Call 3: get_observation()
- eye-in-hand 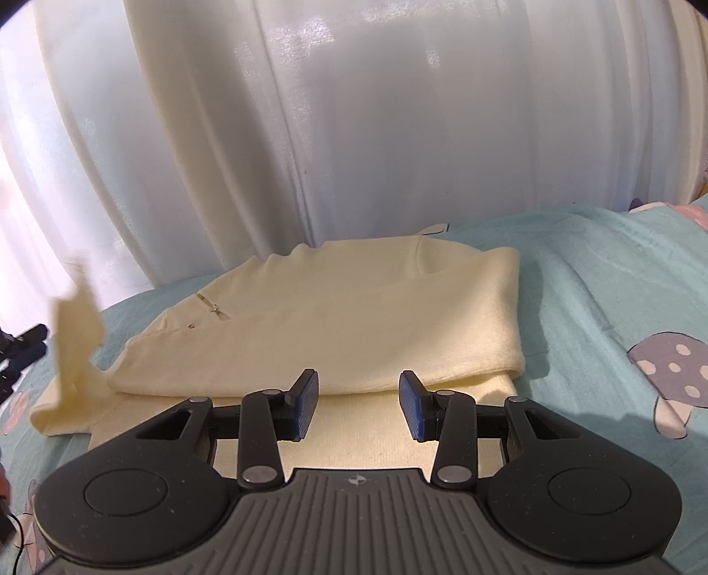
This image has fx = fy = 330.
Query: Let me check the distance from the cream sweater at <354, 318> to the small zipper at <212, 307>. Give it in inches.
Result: 7.8 in.
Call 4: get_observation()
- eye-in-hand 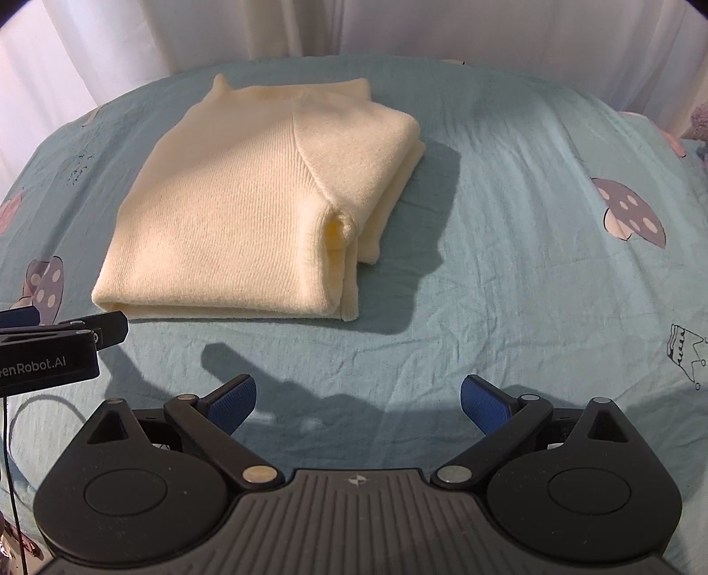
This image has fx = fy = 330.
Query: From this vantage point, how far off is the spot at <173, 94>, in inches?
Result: 14.5 in.
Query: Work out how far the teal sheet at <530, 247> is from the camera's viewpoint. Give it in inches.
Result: 8.4 in.
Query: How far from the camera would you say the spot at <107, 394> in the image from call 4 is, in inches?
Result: 7.1 in.
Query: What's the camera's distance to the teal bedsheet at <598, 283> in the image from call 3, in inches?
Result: 9.0 in.
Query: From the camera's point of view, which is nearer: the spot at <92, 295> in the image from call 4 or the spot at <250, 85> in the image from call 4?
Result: The spot at <92, 295> in the image from call 4.
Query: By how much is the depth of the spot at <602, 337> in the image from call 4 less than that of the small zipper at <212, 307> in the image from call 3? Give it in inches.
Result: 7.5 in.
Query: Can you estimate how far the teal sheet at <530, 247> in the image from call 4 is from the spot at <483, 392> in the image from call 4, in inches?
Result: 5.9 in.
